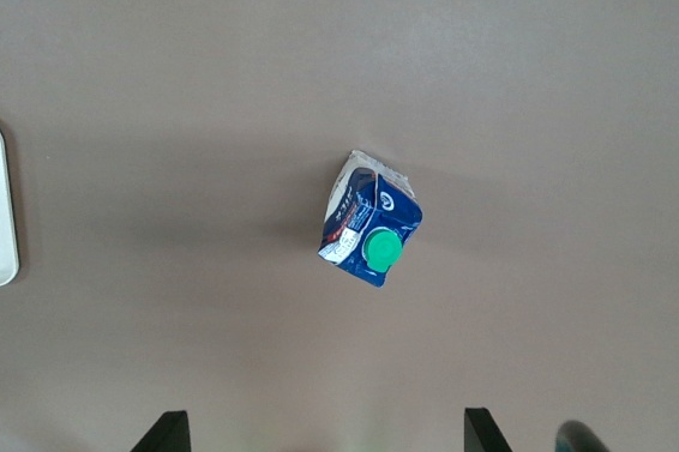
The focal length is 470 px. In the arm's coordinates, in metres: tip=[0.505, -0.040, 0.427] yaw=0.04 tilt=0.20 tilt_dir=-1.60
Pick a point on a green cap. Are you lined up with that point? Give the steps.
Green cap: pixel (383, 248)
Spot straight below the gripper: (345, 233)
Gap right in the picture ≈ 0.031 m
Gap up in the picture ≈ -0.014 m
Picture right, in the arm's axes = (cos(yaw), sin(yaw)) = (cos(0.04), sin(0.04)) = (0.999, 0.040)
Picture up, in the arm's axes = (-sin(yaw), cos(yaw)) = (-0.040, 0.999)
Move = gap right × picture right + gap up × picture up = 0.031 × (0.999, 0.040) + (-0.014) × (-0.040, 0.999) = (0.032, -0.013) m
Goal = tip + move = (0.505, -0.040) + (0.032, -0.013) = (0.537, -0.053) m
Length of the move = √(0.032² + (-0.013)²) = 0.035 m
Lined up (within 0.02 m)? 0.035 ≥ 0.02, so no
